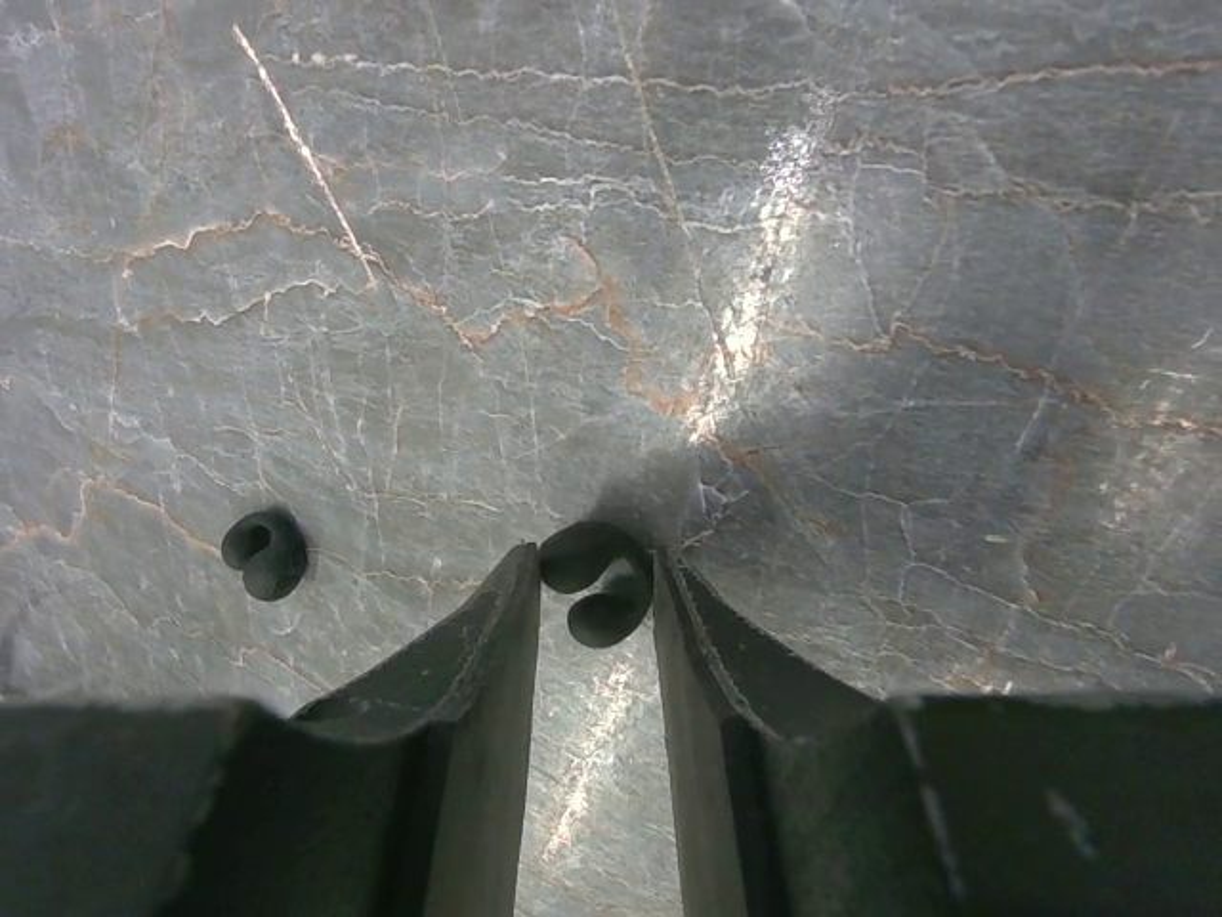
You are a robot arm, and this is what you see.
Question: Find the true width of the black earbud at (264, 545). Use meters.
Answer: 0.019

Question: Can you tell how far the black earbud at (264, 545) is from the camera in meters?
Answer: 0.216

